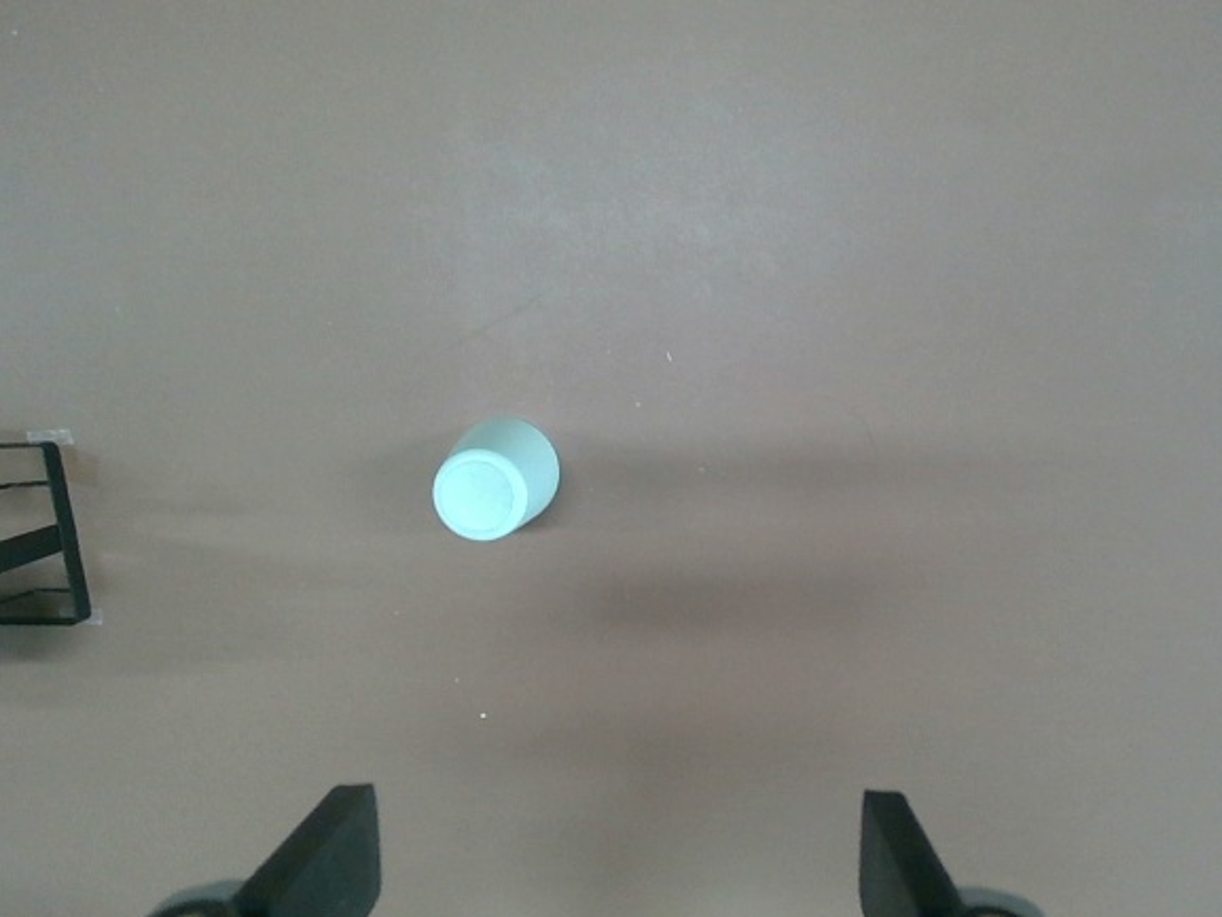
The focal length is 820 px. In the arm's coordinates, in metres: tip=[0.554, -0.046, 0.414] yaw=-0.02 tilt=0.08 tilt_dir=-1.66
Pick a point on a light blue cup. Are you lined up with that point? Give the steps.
Light blue cup: pixel (496, 481)
Spot straight below the gripper: (664, 478)
Gap right in the picture ≈ -0.097 m
Gap up in the picture ≈ 0.014 m
Picture right, in the arm's axes = (cos(yaw), sin(yaw)) = (cos(-0.02), sin(-0.02)) = (1.000, -0.020)
Picture up, in the arm's axes = (-sin(yaw), cos(yaw)) = (0.020, 1.000)
Move = gap right * picture right + gap up * picture up = -0.097 * (1.000, -0.020) + 0.014 * (0.020, 1.000) = (-0.097, 0.016) m
New position = tip + move = (0.554, -0.046) + (-0.097, 0.016) = (0.457, -0.030) m
Distance to move = sqrt((-0.097)^2 + 0.016^2) = 0.098 m
Lined up (within 0.02 m)? 0.098 >= 0.02, so no
